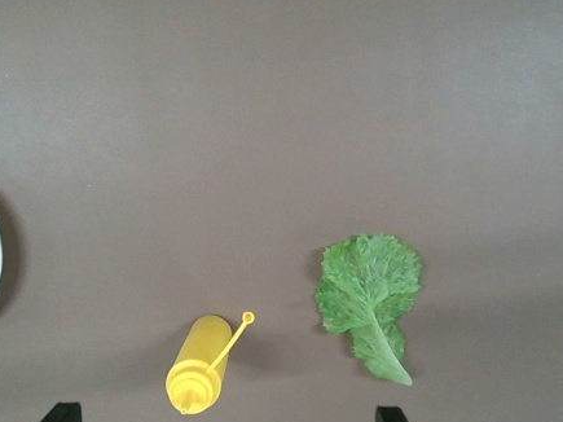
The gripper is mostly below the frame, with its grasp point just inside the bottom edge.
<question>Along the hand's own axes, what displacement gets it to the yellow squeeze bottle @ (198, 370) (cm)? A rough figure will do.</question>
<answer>Left 4 centimetres, down 8 centimetres and forward 25 centimetres</answer>
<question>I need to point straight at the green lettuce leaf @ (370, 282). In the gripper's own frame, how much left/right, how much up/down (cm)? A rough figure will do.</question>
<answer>Right 13 centimetres and down 3 centimetres</answer>
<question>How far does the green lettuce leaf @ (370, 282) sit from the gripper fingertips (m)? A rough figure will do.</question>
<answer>0.40 metres</answer>
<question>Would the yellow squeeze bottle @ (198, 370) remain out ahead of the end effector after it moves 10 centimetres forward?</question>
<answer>Yes</answer>
